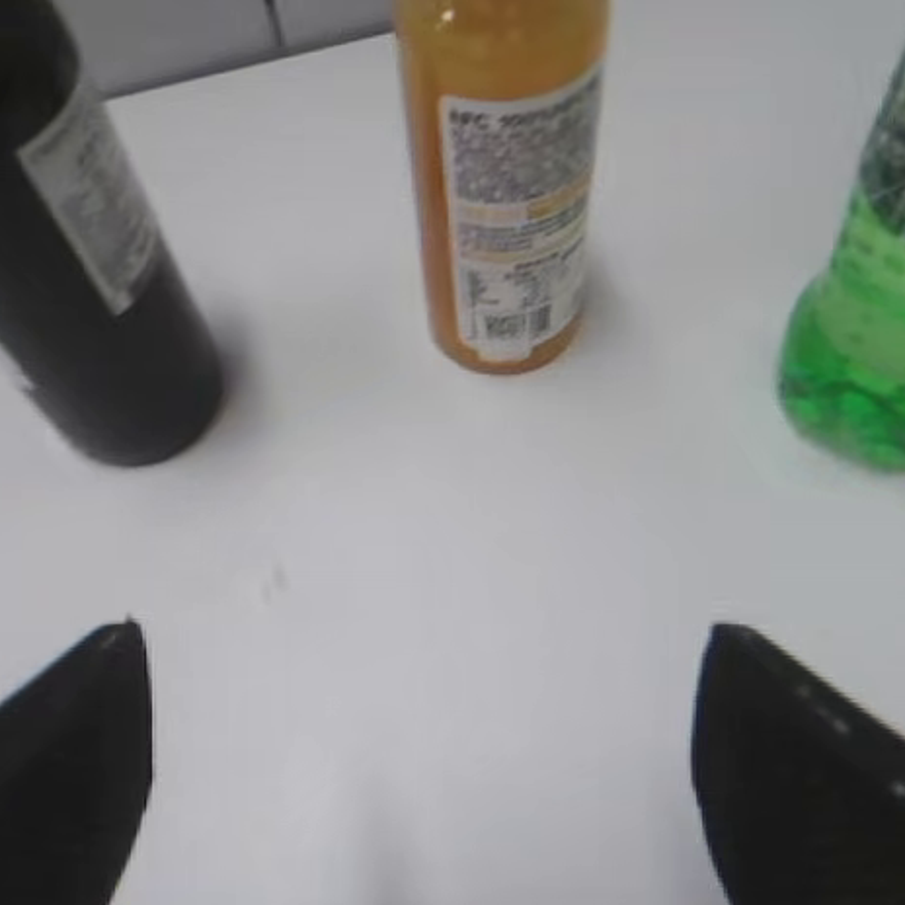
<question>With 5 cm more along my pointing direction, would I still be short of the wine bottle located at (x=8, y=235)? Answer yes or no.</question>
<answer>Yes</answer>
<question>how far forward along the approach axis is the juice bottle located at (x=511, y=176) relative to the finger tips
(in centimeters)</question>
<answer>13.5</answer>
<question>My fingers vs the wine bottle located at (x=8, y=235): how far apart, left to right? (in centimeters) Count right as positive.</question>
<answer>-8.6</answer>
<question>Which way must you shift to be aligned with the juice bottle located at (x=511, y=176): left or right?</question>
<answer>right</answer>
